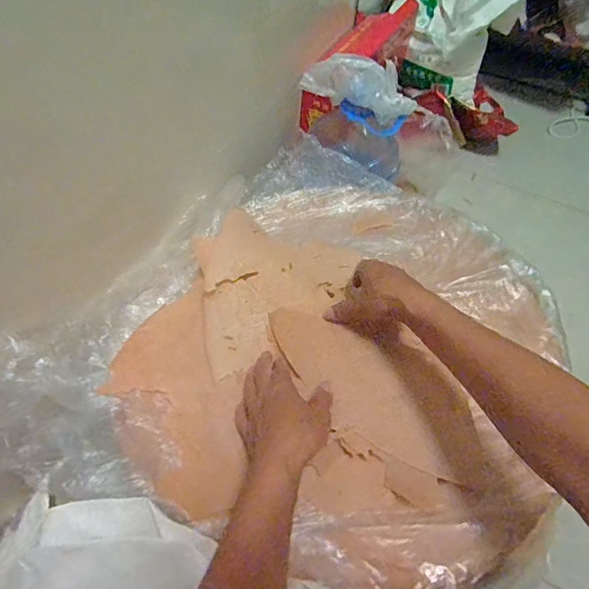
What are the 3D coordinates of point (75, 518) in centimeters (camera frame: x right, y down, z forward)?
(-16.7, 16.8, 34.5)

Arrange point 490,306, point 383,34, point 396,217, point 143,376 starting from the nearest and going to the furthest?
point 143,376, point 490,306, point 396,217, point 383,34

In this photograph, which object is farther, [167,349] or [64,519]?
[167,349]

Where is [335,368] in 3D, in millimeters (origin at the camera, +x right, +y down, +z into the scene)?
(48, 84, 519)

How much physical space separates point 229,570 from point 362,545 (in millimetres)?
146

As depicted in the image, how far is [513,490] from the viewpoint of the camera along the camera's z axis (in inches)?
18.17

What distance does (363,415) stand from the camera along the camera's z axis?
482mm

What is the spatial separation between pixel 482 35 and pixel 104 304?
1.002 meters

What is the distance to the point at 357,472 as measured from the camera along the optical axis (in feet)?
1.491

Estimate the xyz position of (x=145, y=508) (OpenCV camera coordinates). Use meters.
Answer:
(-0.115, 0.164, 0.350)

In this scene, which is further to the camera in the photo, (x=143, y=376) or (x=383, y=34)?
(x=383, y=34)

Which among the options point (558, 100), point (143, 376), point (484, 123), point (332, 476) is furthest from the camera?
point (558, 100)

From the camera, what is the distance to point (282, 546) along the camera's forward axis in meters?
0.335

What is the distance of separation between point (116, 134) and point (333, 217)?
36.3 centimetres

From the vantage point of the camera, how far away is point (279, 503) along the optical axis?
13.67 inches

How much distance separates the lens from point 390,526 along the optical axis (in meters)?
0.426

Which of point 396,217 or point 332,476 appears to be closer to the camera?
point 332,476

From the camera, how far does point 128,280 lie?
1.887 ft

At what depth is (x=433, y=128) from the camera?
2.751 ft

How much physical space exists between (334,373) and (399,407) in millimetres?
80

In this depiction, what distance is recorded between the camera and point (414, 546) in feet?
1.370

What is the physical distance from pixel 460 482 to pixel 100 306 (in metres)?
0.451

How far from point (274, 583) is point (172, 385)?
24.9 centimetres
